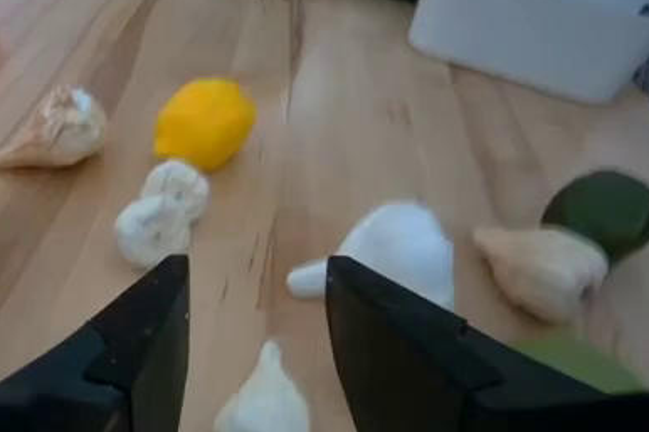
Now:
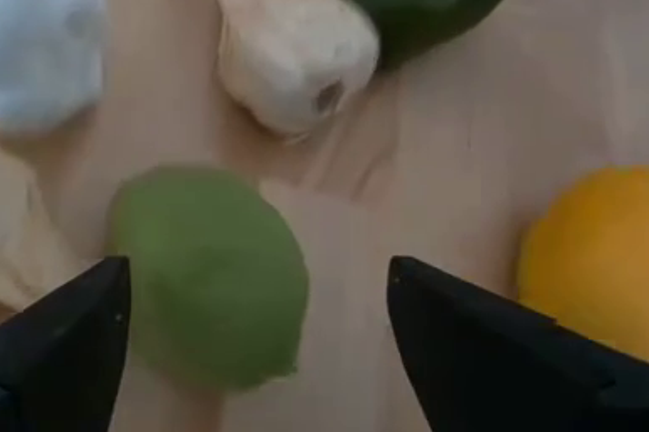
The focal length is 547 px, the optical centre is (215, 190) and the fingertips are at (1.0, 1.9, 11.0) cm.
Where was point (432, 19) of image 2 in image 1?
[626, 244]
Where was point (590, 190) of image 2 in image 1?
out of view
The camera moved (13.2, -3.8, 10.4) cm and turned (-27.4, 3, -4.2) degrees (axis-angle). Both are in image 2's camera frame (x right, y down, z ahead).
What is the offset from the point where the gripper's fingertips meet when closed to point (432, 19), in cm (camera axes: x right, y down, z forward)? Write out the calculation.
Match in image 1: (626, 244)
Lens distortion: small
Without the rotation = (626, 244) rotated by (27.4, -3, 4.2) degrees = (609, 6)
Disparity in x = 609 − 432 = 177 px
Pixels from centre = 609 − 215 = 394 px
Depth = (focal length × move right − pixels from centre × move ahead) / disparity = (547 × 13.2 − 394 × 10.4) / 177 = (7220.4 − 4097.6) / 177 = 3122.8 / 177 = 17.6 cm
Right of the camera = (x − centre x) × depth / focal length = (432 − 215) × 17.6 / 547 = 7.0 cm
Down from the camera = (y − centre y) × depth / focal length = (19 − 190) × 17.6 / 547 = -5.5 cm
Offset = (right, down, depth) − fingertips = (7.0, -5.5, 17.6) − (1.0, 1.9, 11.0) = (6.0, -7.4, 6.6) cm
Between the fingers? no
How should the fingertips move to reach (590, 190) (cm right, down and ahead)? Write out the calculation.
Match in image 1: out of view, so can't triangulate
Depth by eye ≈ 16.1 cm
Right of the camera ≈ 11.2 cm
Down from the camera ≈ 0.0 cm
Offset = (right, down, depth) − fingertips = (11.2, 0.0, 16.1) − (1.0, 1.9, 11.0) = (10.2, -1.9, 5.1) cm
Between the fingers? no
